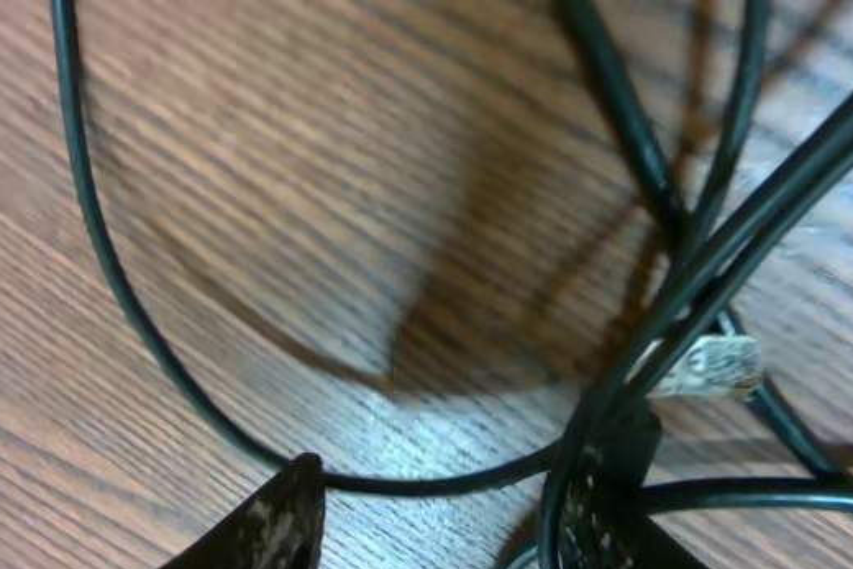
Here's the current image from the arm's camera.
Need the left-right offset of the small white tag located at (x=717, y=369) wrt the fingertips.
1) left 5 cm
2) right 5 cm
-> 2)
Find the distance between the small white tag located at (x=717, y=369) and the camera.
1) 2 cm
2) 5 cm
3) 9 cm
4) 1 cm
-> 3)
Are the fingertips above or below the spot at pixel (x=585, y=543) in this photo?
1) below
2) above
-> 2)
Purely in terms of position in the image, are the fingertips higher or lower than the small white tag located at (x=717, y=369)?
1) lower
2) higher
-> 1)
